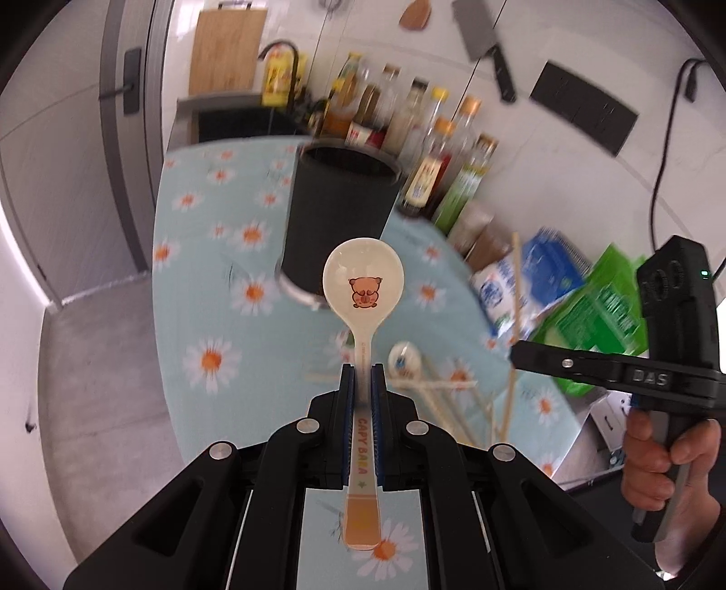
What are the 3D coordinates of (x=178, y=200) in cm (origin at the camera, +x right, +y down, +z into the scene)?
(-31.7, -17.5, 37.8)

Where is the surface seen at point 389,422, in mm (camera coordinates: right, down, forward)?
(8, 37, 82)

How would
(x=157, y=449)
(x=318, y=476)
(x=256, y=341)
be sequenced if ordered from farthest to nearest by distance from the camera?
(x=157, y=449) → (x=256, y=341) → (x=318, y=476)

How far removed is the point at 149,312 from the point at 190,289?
1.207 metres

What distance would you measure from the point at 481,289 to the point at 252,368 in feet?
1.111

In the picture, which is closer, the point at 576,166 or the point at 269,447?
the point at 269,447

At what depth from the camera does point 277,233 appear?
38.9 cm

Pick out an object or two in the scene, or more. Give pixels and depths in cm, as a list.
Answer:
- white spoon [363, 282]: 13.7 cm
- black tap [293, 79]: 73.7 cm
- black utensil cup [343, 213]: 23.7 cm

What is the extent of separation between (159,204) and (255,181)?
7.27 inches

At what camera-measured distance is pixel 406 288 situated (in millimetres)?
388

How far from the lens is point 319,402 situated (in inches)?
3.80

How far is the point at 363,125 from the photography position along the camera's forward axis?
537mm

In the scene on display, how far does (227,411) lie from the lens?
223 mm

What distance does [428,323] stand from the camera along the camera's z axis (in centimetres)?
35.9

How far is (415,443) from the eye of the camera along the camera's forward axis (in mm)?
73

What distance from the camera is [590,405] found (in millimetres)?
345

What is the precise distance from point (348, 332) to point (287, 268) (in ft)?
0.331

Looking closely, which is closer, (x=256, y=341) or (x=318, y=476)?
(x=318, y=476)
